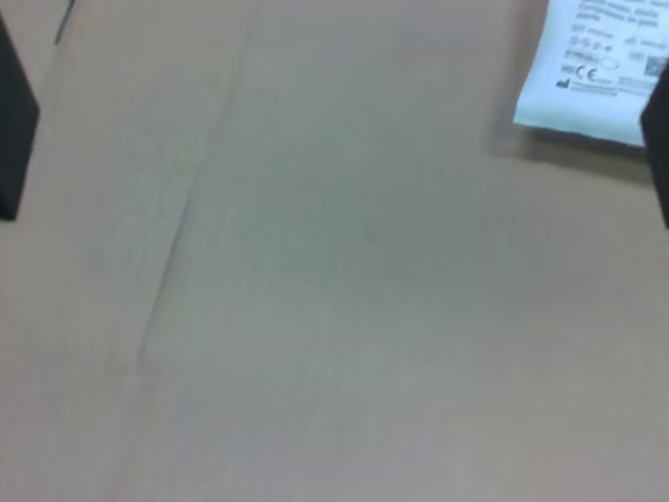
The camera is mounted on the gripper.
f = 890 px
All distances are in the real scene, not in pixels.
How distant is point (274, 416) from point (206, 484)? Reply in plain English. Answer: distance from point (206, 484) to point (274, 416) is roughly 1.2 inches
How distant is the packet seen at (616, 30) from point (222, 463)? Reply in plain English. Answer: distance from point (222, 463) to the packet seen at (616, 30) is roughly 8.2 inches
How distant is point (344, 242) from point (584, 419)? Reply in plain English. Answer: distance from point (584, 419) to point (344, 242) is roughly 4.1 inches
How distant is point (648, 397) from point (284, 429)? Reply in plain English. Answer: distance from point (284, 429) to point (648, 397) is roughly 4.9 inches
